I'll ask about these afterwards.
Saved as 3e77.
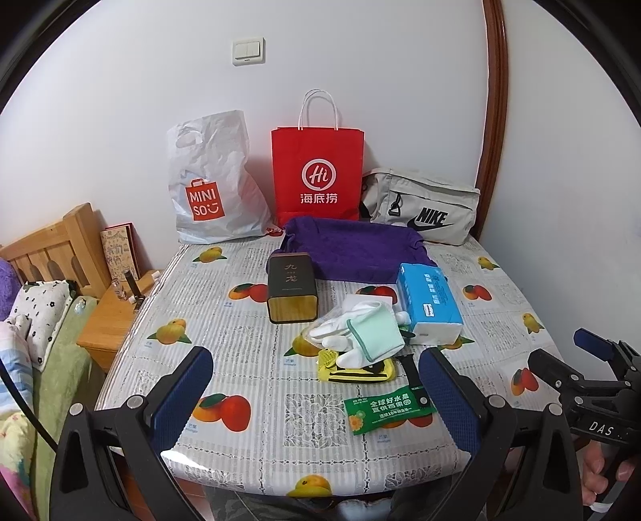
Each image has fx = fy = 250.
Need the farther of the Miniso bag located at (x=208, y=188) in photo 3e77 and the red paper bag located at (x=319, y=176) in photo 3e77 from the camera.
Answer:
The more distant is the red paper bag.
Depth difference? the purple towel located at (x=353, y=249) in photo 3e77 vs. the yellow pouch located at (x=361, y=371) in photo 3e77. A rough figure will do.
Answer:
29 centimetres behind.
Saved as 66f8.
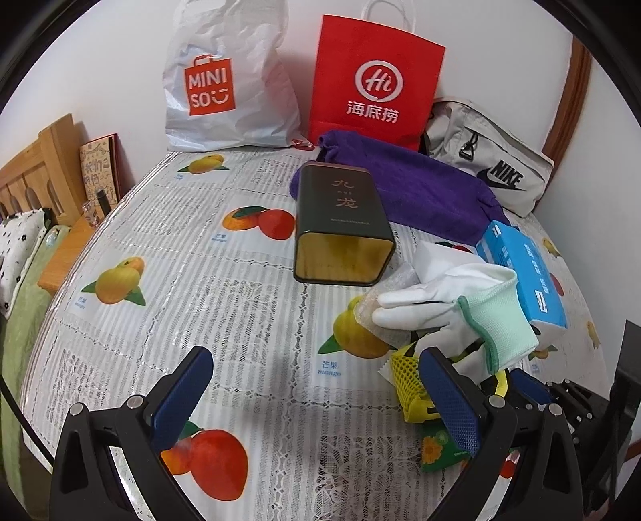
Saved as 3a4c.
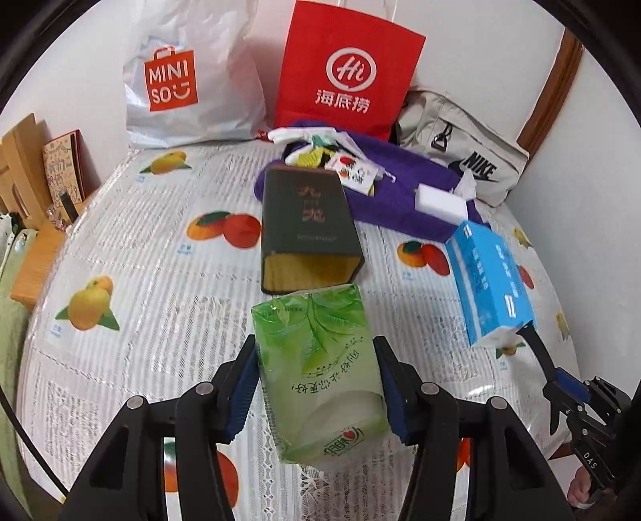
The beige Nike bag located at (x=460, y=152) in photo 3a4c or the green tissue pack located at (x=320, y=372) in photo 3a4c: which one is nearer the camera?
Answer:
Looks like the green tissue pack.
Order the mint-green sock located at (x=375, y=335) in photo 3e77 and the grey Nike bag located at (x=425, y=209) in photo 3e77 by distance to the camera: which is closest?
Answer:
The mint-green sock, by the look of it.
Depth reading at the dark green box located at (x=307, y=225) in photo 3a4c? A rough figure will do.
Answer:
Depth: 19 centimetres.
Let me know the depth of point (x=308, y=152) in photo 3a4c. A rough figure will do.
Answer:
Approximately 31 centimetres.
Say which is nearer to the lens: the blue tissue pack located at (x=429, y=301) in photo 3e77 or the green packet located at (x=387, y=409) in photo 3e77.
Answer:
The nearer one is the green packet.
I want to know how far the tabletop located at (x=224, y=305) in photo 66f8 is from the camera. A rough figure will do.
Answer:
The camera is 20 centimetres from the tabletop located at (x=224, y=305) in photo 66f8.
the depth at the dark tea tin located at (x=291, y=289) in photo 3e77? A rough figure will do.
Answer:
39 centimetres.
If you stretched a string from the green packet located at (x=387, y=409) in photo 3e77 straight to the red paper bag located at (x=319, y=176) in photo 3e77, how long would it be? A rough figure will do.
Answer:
53 centimetres
